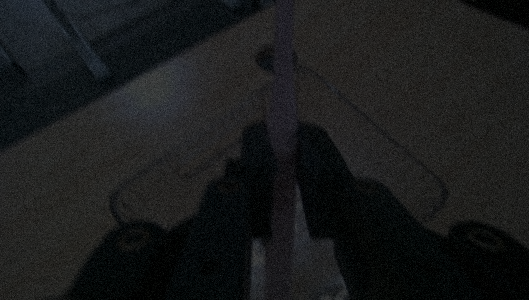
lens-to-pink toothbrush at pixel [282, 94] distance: 10 cm
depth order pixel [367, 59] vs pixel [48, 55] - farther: pixel [48, 55]
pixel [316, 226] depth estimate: 8 cm
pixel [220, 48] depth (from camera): 33 cm
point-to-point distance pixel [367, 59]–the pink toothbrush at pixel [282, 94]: 25 cm
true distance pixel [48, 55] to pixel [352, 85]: 152 cm
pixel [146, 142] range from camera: 26 cm
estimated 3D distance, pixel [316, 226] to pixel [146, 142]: 22 cm
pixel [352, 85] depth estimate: 29 cm
